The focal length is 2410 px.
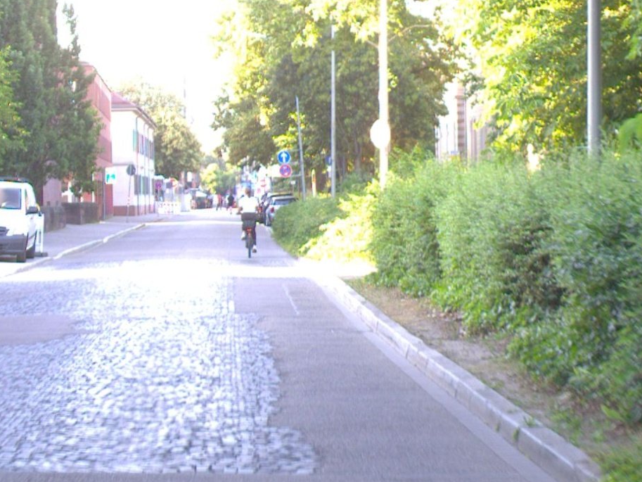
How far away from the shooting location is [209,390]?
20518 mm

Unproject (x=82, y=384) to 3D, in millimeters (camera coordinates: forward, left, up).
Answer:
(21065, 2083, -1248)

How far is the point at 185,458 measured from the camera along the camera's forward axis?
48.9ft

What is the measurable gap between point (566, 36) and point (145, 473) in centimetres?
2743

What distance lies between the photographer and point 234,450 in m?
15.1

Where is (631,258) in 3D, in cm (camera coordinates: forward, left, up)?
(1591, -205, -12)

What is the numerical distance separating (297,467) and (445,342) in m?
12.1

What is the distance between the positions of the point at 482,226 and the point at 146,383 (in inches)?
330

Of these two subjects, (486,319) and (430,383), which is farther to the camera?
(486,319)

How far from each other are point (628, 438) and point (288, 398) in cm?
563

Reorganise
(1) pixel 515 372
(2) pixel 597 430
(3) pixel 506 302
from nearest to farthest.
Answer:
(2) pixel 597 430, (1) pixel 515 372, (3) pixel 506 302

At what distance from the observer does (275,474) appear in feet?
45.4

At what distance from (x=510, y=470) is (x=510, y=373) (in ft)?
21.9

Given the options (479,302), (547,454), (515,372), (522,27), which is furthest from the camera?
(522,27)

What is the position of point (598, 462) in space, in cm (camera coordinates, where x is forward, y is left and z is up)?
(1340, -154, -122)

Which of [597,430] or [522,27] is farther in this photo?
[522,27]

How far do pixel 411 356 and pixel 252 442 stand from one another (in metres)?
9.83

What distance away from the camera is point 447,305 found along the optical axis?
107ft

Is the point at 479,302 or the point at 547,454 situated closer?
the point at 547,454

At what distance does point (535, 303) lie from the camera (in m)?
23.9

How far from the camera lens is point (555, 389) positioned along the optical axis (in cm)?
1832

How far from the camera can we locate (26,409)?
18513 mm

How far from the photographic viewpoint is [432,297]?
34299 millimetres
